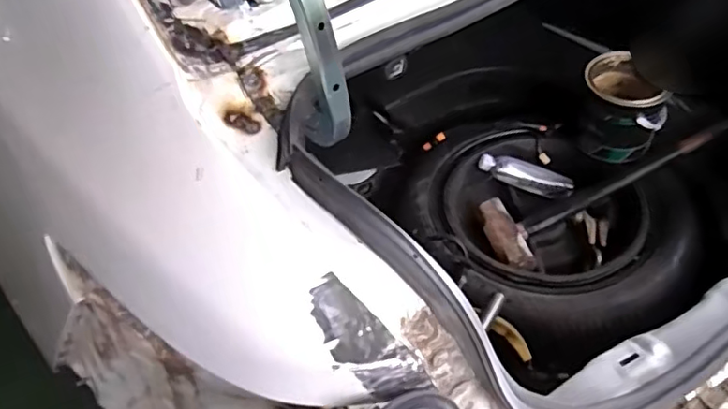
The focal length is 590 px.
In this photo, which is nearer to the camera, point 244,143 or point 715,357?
point 244,143

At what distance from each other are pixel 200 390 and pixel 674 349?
21.40 inches

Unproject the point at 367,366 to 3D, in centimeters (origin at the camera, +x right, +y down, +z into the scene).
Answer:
(0.3, 10.8, 39.5)

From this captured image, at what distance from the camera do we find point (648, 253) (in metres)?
1.05

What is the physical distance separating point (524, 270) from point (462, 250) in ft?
0.39

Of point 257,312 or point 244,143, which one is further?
point 244,143

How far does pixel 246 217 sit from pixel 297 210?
0.150 ft

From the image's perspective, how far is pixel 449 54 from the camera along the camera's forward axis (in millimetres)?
1343

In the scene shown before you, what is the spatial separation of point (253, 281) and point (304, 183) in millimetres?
95

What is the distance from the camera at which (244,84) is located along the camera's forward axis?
0.54 metres

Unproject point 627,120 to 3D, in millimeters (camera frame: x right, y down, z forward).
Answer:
(495, -159, 1097)

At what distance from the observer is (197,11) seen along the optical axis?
582mm

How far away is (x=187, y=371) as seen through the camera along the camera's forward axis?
1.980 feet

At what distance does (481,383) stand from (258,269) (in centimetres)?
23.4

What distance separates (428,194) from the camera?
1187 mm

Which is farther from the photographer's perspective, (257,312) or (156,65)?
(156,65)

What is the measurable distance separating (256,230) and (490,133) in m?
0.90

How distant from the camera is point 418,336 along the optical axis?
47.1 centimetres

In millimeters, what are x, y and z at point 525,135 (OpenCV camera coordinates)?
(347, -149, 1259)

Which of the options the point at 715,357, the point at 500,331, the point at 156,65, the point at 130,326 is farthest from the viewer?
the point at 500,331

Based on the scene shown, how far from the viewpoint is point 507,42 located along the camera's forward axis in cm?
134.3

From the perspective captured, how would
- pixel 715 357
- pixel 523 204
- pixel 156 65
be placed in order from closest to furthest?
pixel 156 65, pixel 715 357, pixel 523 204

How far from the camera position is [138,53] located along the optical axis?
547 millimetres
